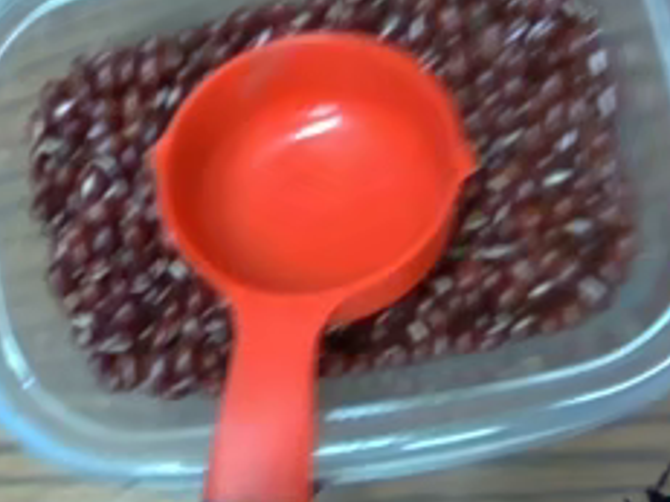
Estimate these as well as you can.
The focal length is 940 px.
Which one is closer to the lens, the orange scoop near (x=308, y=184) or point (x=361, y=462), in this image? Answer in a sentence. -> Comparing the orange scoop near (x=308, y=184) and point (x=361, y=462), the smaller distance from the camera belongs to point (x=361, y=462).
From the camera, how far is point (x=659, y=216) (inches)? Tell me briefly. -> The range from the camera to point (x=659, y=216) is 8.1 in.
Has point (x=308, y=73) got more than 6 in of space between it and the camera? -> yep
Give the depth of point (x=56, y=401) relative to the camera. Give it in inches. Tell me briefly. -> Point (x=56, y=401) sits 7.8 in from the camera.
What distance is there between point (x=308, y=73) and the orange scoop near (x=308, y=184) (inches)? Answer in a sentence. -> The 3D distance between point (x=308, y=73) and the orange scoop near (x=308, y=184) comes to 1.0 in.
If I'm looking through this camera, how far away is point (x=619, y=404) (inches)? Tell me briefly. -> Point (x=619, y=404) appears at a camera distance of 7.1 in.
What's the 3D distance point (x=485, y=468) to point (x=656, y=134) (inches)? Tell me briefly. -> The estimated distance from point (x=656, y=134) to point (x=485, y=468) is 3.8 in.
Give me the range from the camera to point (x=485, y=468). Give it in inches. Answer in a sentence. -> The estimated depth of point (x=485, y=468) from the camera is 9.9 in.
